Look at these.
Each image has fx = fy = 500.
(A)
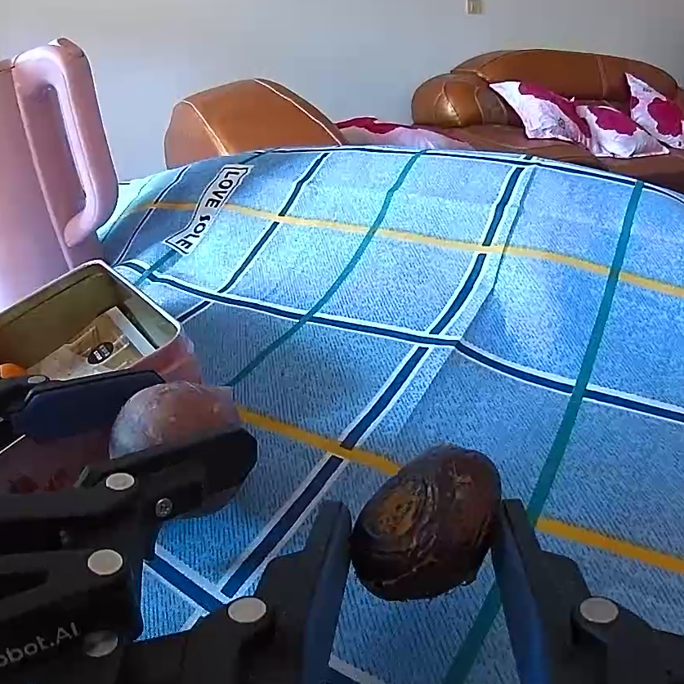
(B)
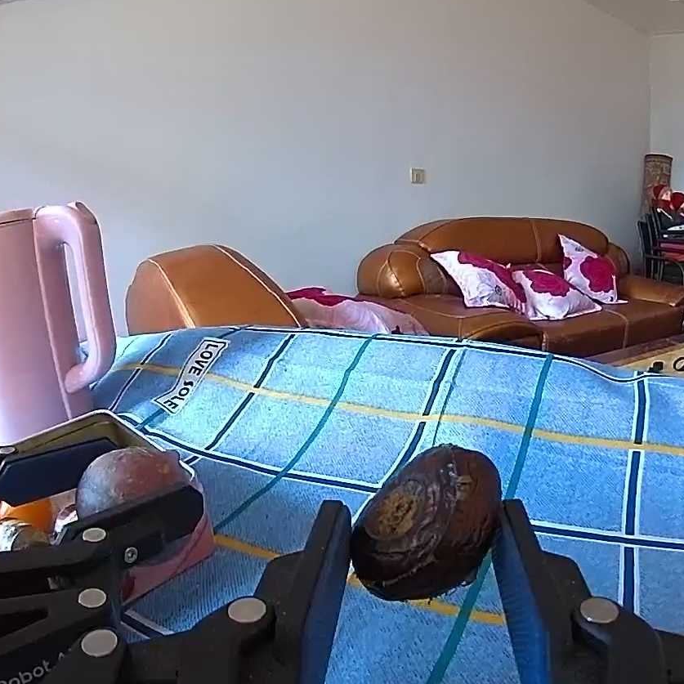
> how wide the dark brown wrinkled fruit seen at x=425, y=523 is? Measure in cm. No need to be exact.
4cm.
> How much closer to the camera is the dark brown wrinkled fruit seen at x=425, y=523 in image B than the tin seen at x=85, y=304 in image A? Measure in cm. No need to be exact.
15cm.
